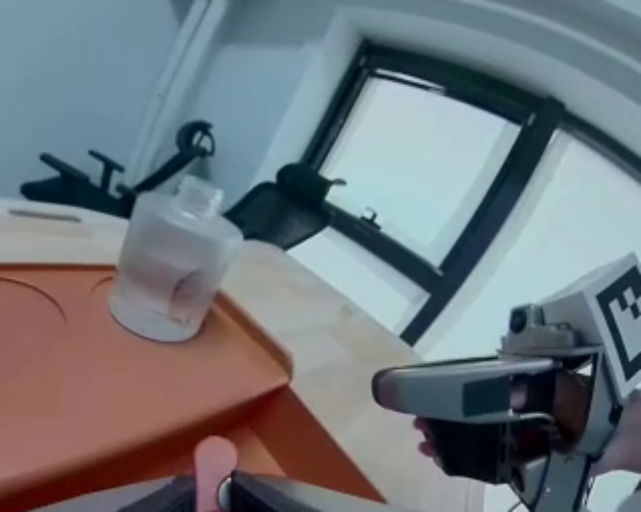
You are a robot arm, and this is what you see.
How much farther from the camera is point (338, 260) than point (101, 272)? Round it.
=> 1.4 metres.
Estimate the distance between the camera and point (338, 253). Round it.
=> 1.6 metres.
Find the depth of point (175, 91). Round it.
=> 1.5 metres.
Going by depth from the camera, is point (286, 243) the nearer one relative to point (340, 65)? Answer yes or no.
=> Yes.
Compute the depth of point (87, 151) in camera coordinates. Round it.
=> 1.5 metres.
how far point (101, 272) from point (175, 91)
Round it.
=> 1.7 metres.
